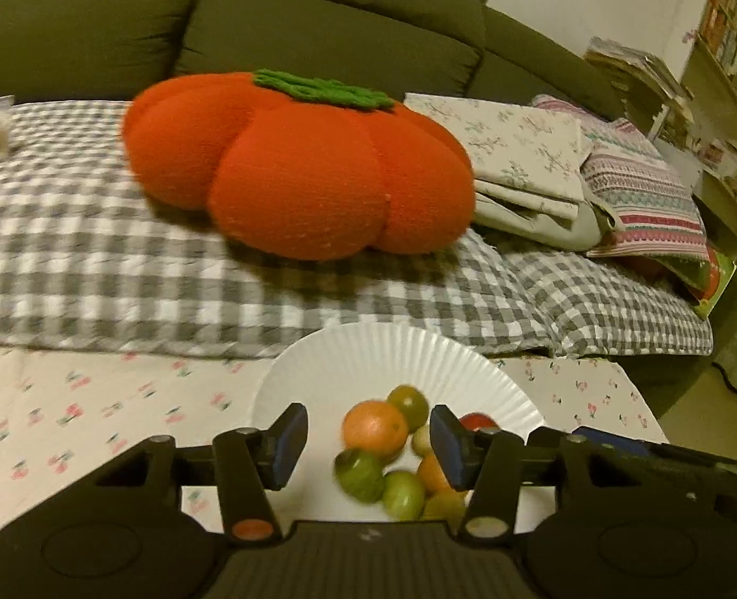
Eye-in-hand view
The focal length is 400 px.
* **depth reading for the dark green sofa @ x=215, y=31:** 582 mm
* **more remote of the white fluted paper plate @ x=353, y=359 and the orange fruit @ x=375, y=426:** The white fluted paper plate
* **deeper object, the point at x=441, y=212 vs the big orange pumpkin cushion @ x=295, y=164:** The point at x=441, y=212
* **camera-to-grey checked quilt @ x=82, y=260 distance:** 238 mm
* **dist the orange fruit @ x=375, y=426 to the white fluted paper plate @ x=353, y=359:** 66 mm
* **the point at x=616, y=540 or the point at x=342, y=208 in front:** The point at x=616, y=540
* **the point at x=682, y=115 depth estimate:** 1076 mm
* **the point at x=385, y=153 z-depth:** 300 mm
